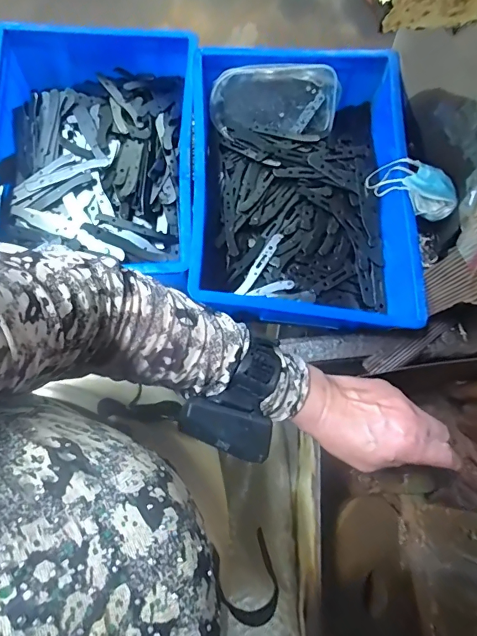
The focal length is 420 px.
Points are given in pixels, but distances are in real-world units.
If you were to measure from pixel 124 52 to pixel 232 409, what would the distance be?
0.624 m

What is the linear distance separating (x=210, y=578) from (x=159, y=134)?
0.594 m

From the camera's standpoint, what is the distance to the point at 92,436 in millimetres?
216

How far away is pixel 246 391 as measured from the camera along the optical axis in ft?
1.118

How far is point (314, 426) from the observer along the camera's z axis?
37.1cm

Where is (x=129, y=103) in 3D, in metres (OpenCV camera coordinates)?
(-0.170, -0.336, 0.633)

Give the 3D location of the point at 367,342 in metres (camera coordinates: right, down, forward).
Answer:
(0.176, 0.033, 0.590)

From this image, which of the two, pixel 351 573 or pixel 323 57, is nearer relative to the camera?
pixel 351 573

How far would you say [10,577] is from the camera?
0.146 m

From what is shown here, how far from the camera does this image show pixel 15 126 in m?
0.606

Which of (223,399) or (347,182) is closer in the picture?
(223,399)

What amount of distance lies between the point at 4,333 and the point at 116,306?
8.7 centimetres

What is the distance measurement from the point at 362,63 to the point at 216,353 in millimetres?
553

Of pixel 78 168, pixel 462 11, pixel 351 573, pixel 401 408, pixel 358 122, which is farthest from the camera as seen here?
pixel 358 122

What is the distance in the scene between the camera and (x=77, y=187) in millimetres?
585

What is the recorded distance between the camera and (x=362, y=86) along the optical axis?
66.8 centimetres

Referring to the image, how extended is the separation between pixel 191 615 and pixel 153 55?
2.457 ft

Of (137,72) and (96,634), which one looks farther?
(137,72)

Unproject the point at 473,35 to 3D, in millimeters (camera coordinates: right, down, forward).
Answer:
(248, -299, 439)

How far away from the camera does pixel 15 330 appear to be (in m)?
0.202

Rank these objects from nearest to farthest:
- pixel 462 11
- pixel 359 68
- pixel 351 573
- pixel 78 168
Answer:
pixel 462 11 → pixel 351 573 → pixel 78 168 → pixel 359 68

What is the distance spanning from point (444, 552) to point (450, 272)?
0.313 meters

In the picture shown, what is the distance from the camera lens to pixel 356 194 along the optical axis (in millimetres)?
640
